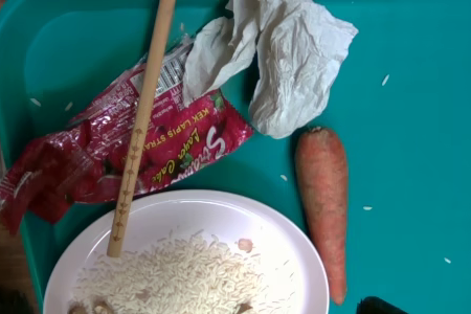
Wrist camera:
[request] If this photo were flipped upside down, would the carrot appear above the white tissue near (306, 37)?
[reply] Yes
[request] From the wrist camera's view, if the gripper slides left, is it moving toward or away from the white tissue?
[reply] Away from
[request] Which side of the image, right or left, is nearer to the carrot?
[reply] Right
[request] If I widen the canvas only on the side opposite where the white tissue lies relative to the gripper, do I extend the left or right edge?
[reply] Left
